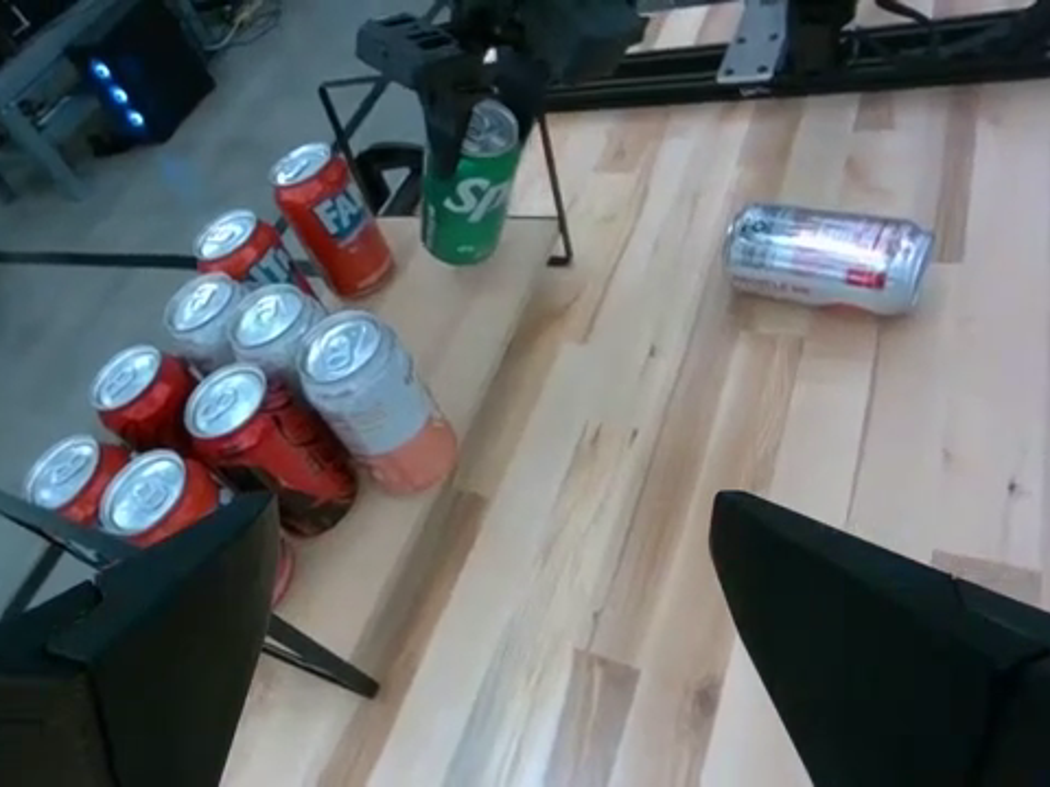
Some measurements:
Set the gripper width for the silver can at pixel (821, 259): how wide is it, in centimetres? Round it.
6 centimetres.
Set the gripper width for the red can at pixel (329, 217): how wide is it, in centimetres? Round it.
6 centimetres.
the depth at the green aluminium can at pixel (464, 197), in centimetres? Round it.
50 centimetres.
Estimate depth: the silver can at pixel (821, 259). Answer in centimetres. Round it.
47 centimetres.
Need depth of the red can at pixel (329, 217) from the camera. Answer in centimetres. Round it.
56 centimetres.
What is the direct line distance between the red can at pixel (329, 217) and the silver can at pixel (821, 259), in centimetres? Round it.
36 centimetres.
